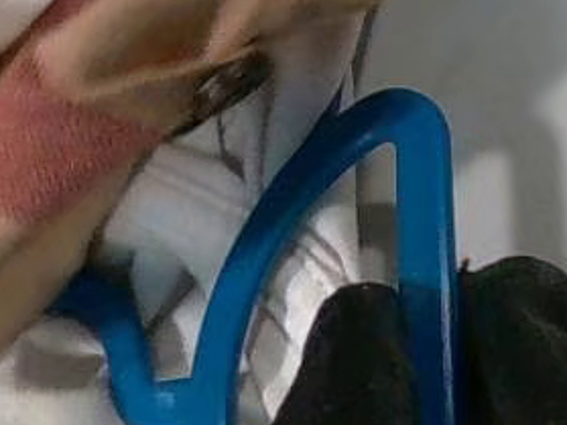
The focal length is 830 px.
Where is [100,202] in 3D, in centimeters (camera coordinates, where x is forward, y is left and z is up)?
(11.3, 2.4, 0.1)

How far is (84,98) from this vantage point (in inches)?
3.80

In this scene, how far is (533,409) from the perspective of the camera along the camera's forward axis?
68 mm

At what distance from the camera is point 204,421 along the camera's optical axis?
0.382 feet

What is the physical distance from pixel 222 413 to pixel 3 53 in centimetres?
5.7

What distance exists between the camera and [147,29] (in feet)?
0.301

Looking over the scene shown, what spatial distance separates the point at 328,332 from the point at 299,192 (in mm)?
39

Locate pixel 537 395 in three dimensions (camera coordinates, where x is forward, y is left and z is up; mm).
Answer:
(69, -22, -16)

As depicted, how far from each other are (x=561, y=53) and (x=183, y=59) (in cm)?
7.5

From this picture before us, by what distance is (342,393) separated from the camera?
7.1 cm

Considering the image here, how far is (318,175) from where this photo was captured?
0.381 ft

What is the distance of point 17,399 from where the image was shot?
0.129 metres

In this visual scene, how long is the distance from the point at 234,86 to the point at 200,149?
0.048ft

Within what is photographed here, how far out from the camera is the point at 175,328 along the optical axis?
0.130m

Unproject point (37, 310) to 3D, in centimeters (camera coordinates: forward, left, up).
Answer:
(12.3, 3.6, -1.4)

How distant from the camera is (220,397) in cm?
11.6

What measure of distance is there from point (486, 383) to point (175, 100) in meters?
0.051
